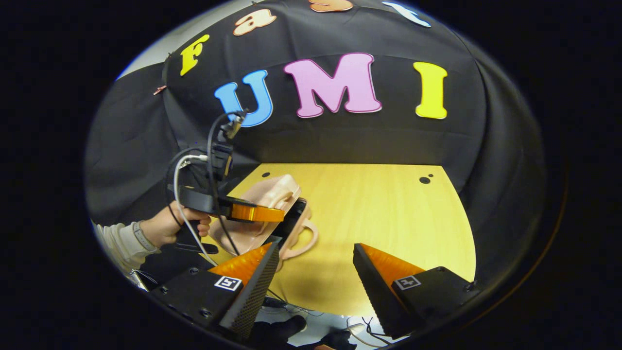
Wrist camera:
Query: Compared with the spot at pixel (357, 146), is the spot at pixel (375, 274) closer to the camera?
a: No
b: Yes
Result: b: Yes
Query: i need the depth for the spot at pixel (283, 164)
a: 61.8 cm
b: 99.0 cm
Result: b: 99.0 cm
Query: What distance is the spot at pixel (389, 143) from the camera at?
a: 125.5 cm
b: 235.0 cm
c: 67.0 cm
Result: c: 67.0 cm
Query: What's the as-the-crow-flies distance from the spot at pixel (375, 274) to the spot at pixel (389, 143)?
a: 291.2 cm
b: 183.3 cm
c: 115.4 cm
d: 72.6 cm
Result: d: 72.6 cm
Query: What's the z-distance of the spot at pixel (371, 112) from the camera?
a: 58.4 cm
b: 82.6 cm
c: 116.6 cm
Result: a: 58.4 cm
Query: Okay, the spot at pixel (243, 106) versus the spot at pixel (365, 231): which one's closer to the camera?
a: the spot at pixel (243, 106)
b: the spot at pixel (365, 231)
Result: b: the spot at pixel (365, 231)
